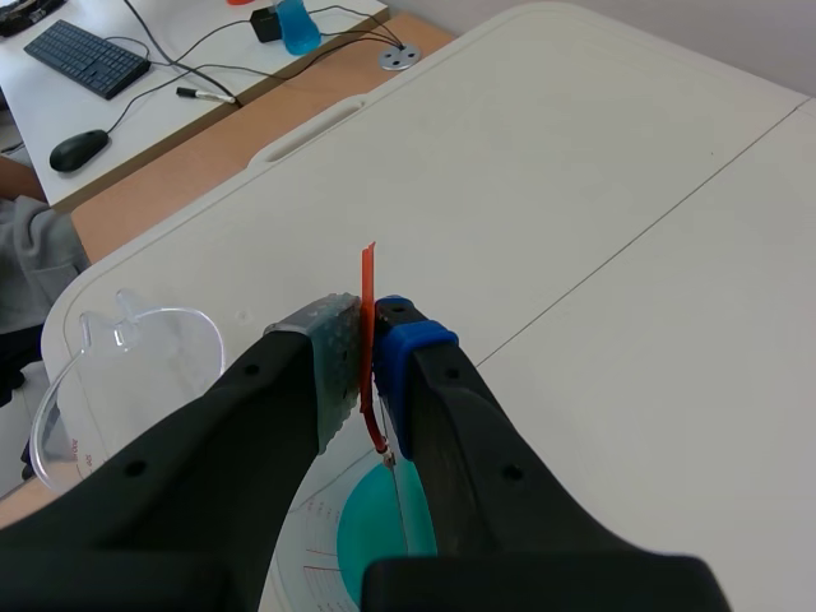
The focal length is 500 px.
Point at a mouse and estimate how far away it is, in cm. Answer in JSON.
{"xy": [74, 152], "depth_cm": 82.6}
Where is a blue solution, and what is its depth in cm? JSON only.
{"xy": [301, 35], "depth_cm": 88.3}
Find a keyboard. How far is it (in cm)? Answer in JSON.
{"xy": [94, 63], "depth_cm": 99.1}
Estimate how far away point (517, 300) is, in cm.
31.3
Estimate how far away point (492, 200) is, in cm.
35.9
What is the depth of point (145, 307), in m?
0.363
